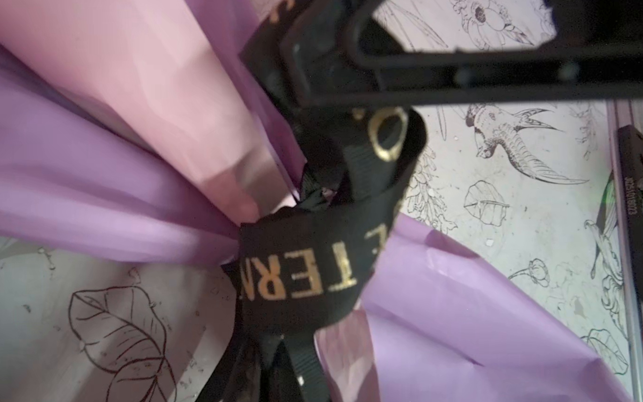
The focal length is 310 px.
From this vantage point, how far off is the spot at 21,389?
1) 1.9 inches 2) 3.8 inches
2

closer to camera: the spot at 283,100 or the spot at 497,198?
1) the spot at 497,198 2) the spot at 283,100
2

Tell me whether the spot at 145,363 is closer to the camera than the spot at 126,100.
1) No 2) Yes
1

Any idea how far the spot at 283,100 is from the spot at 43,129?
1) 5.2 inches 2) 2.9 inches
2

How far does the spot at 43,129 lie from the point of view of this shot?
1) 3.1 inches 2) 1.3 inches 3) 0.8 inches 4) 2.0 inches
1

